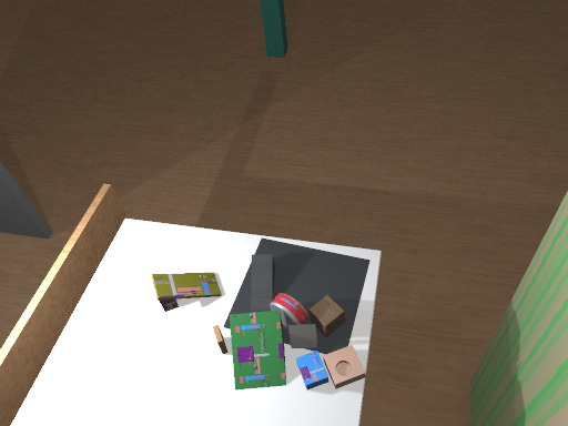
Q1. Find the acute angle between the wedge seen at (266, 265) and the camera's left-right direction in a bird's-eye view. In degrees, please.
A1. Approximately 88°

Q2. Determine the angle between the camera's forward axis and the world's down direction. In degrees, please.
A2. Approximately 40°

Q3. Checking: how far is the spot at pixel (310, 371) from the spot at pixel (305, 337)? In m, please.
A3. Approximately 0.069 meters

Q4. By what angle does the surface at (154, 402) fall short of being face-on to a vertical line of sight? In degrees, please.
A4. Approximately 0°

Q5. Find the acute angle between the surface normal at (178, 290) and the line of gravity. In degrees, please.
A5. Approximately 30°

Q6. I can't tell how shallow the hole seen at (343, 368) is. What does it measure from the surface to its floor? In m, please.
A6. Approximately 0.009 meters

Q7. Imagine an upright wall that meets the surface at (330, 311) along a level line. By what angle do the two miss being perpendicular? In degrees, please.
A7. Approximately 0°

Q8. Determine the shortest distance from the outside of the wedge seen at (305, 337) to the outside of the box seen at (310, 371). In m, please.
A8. Approximately 0.017 meters

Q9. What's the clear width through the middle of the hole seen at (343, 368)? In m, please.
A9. Approximately 0.032 meters

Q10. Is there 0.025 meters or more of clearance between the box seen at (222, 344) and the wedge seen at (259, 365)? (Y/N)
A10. N

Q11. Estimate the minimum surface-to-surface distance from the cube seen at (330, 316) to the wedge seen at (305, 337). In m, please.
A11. Approximately 0.019 meters

